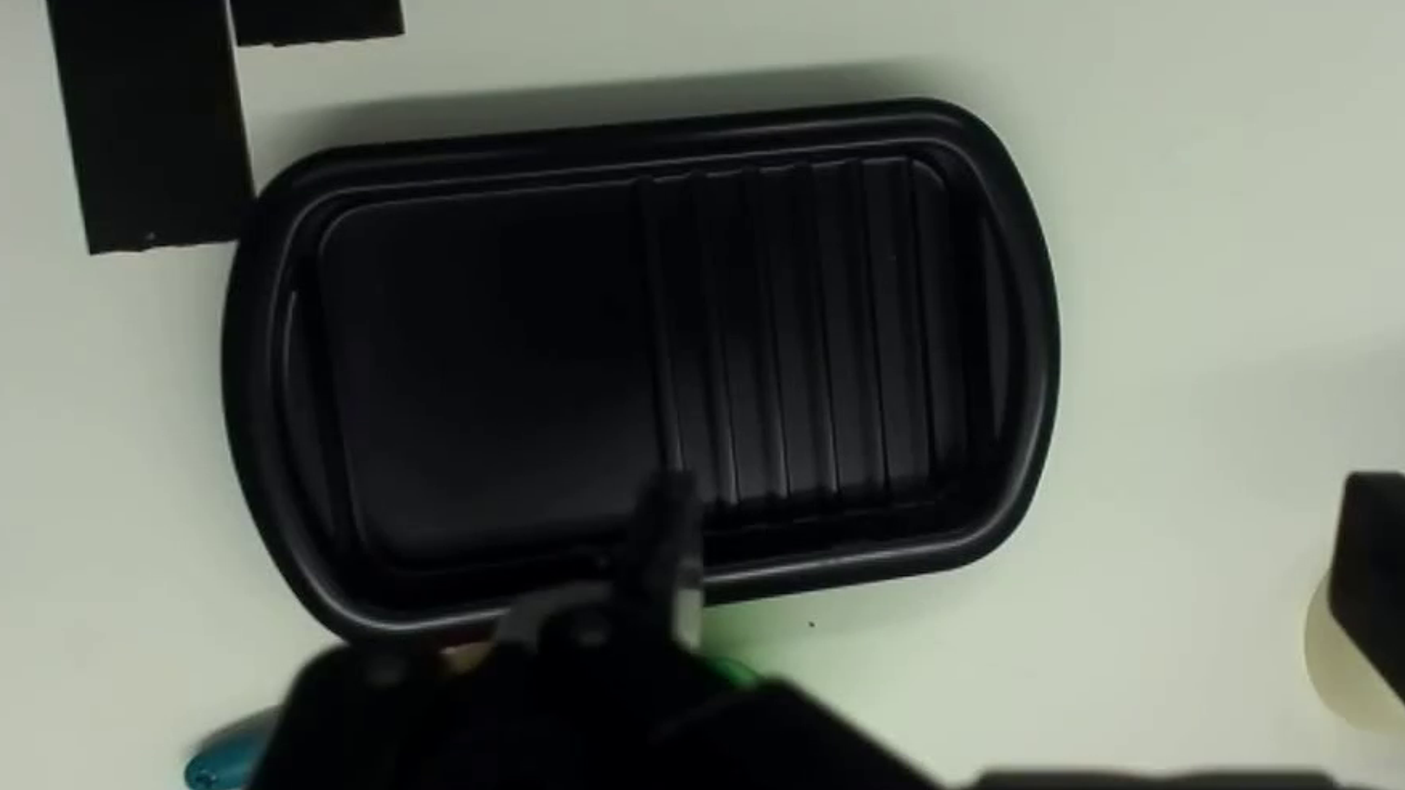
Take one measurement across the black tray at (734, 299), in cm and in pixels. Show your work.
True size ≈ 26.3 cm
Edges: (225, 408), (1057, 339)
Apparent size = √((1057 - 225)² + (408 - 339)²) = 835 px
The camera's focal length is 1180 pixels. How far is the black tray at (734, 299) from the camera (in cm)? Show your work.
Depth = focal length × true size / apparent size = 1180 × 26.3 / 835 = 37.2 cm
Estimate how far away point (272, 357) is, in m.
0.35
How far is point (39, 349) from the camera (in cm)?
35.8
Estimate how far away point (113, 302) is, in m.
0.36
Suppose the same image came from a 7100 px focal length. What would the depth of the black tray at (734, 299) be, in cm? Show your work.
Depth = focal length × true size / apparent size = 7100 × 26.3 / 835 = 223.6 cm
